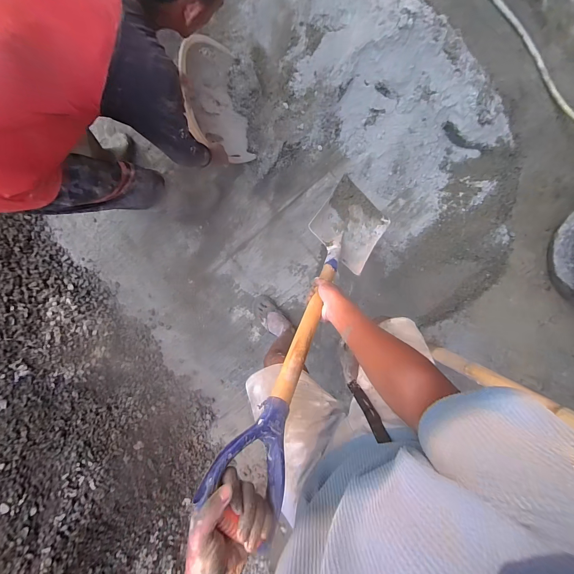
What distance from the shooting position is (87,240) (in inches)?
53.01

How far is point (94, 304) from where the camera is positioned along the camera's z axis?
1.34 metres

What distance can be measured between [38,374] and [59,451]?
1.027 feet

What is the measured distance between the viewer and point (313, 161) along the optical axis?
129.3cm

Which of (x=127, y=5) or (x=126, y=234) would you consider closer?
(x=127, y=5)

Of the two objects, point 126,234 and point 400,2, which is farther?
point 126,234

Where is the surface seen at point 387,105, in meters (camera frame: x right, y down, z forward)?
(0.408, -0.742, 1.177)

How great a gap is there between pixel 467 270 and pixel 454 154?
50.2 cm

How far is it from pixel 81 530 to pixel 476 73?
2.17m

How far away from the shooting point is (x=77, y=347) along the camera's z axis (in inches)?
50.73

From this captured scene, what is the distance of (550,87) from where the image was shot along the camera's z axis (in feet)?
4.00

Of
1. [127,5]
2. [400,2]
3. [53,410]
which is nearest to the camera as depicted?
[127,5]

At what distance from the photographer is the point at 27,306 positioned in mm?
1245

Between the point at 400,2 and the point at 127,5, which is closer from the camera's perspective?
the point at 127,5

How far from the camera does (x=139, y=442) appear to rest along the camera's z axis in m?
1.26

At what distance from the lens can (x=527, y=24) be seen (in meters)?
1.23

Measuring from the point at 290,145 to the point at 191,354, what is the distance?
3.425 feet

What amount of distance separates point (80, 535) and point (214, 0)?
165.1cm

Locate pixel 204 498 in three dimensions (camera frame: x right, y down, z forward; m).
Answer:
(-0.095, 0.241, 0.329)

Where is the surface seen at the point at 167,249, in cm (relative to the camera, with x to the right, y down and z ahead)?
(-56.9, -17.6, 137.1)

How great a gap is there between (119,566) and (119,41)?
5.428 feet

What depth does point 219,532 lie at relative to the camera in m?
0.33

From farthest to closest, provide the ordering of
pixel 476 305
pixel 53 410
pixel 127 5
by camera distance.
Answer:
pixel 476 305 > pixel 53 410 > pixel 127 5
